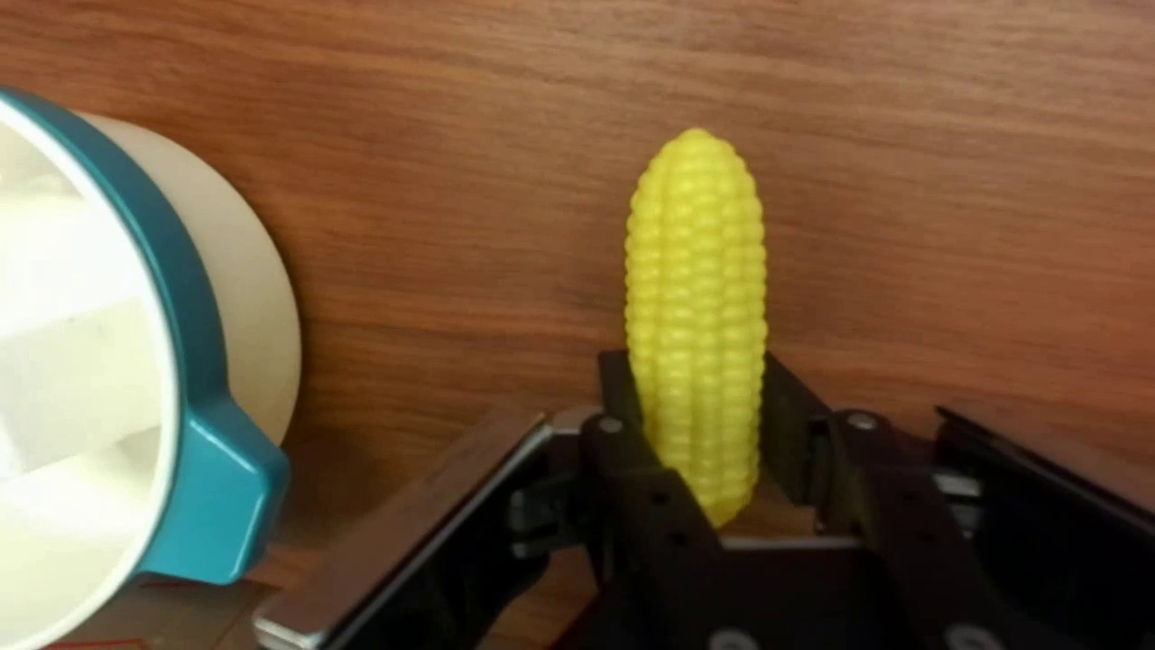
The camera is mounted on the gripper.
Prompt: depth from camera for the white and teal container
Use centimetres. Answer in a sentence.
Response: The distance from the camera to the white and teal container comes out to 16.2 cm.

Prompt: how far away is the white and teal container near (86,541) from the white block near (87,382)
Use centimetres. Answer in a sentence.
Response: The actual distance between the white block near (87,382) and the white and teal container near (86,541) is close to 4.3 cm.

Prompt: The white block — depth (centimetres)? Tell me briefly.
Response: The depth of the white block is 14.9 cm.

